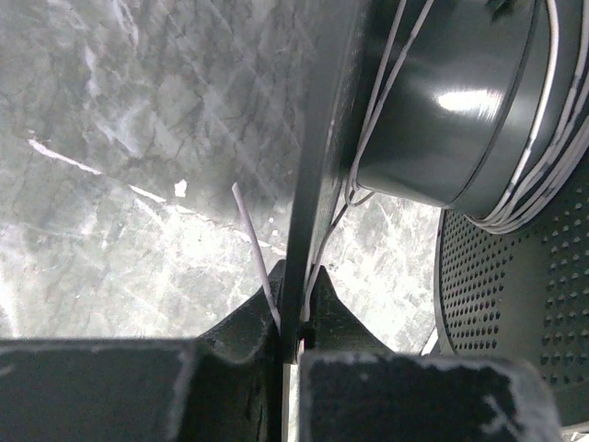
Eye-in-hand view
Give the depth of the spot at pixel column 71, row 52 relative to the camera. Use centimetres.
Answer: Approximately 16.1 cm.
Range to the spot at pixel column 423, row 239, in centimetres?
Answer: About 30.1 cm.
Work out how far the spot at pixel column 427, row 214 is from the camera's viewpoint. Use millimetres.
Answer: Roughly 294 mm from the viewpoint.
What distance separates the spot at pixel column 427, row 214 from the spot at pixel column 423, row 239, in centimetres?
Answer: roughly 2.1 cm
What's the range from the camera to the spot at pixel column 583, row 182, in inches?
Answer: The depth is 3.9 in.
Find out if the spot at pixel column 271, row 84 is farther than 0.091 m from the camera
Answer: Yes
